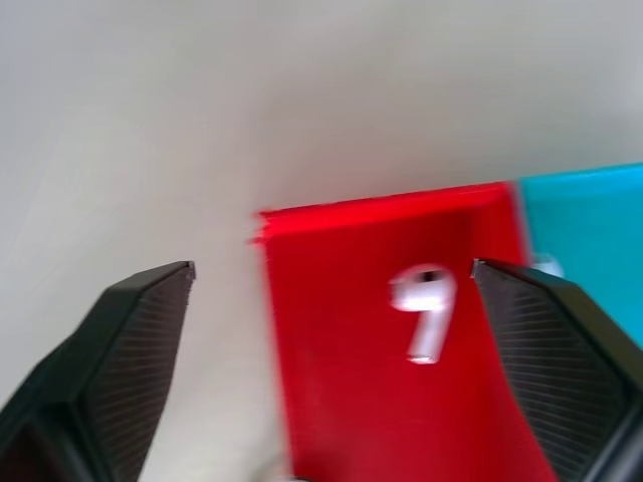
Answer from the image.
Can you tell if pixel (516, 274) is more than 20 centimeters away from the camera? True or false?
False.
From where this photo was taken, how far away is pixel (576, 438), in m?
0.066 meters.
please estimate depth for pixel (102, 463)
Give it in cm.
6.1 centimeters.
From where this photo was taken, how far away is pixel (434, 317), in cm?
14.3 centimeters.
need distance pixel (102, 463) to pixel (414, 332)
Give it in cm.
10.7 centimeters.
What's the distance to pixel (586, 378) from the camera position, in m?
0.064 meters.
